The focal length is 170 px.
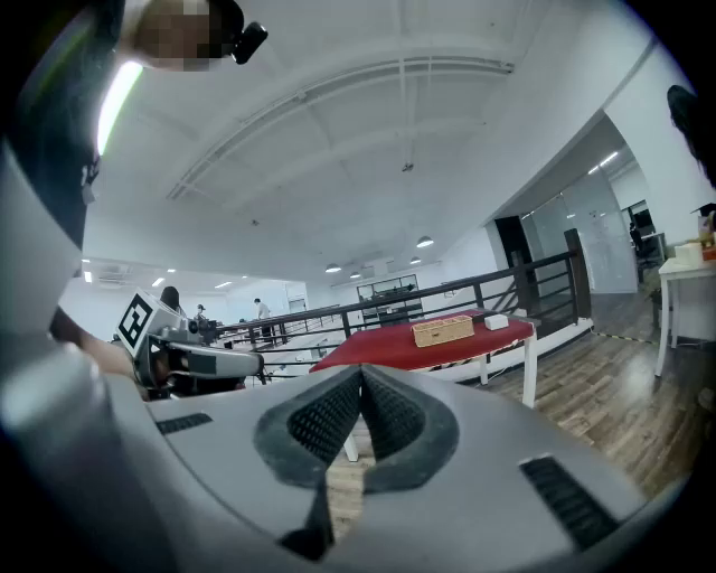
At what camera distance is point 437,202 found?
4671 mm

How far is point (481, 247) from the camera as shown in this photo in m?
4.131

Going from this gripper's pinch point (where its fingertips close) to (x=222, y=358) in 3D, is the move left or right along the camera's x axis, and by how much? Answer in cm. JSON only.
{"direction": "left", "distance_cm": 12.5}

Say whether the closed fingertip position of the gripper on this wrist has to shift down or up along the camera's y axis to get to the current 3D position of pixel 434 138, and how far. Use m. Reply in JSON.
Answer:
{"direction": "up", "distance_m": 2.884}

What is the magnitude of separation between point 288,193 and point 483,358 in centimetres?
447.2

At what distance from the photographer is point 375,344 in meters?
1.125

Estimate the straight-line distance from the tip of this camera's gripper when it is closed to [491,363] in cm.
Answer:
211.5

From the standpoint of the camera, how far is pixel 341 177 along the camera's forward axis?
3343 mm

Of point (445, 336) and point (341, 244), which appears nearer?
point (445, 336)

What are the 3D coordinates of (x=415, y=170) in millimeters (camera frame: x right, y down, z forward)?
(1308, -2628, 3425)

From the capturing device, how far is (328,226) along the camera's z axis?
5.052 meters

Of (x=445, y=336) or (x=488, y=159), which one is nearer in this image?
(x=445, y=336)

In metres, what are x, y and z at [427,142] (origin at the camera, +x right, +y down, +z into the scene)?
(1.353, -2.785, 2.649)

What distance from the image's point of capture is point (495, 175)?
232.6 centimetres

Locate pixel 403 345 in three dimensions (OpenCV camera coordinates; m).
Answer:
(0.261, 0.375, 0.960)

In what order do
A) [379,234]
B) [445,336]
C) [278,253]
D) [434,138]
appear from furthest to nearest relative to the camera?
1. [379,234]
2. [278,253]
3. [434,138]
4. [445,336]

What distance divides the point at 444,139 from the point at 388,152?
119.1cm

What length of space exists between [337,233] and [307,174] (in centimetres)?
258.1

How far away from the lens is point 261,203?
3411mm

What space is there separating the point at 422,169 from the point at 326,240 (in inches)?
146.99

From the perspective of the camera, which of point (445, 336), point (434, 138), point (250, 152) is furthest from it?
point (434, 138)

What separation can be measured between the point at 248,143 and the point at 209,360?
3.462 meters

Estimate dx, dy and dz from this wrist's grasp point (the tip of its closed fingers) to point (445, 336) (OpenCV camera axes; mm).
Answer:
(460, 229, 704)

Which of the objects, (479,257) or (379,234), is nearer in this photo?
(479,257)

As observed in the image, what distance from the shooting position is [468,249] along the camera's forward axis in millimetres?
4932

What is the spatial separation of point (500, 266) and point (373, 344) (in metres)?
4.412

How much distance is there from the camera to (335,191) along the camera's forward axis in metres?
3.745
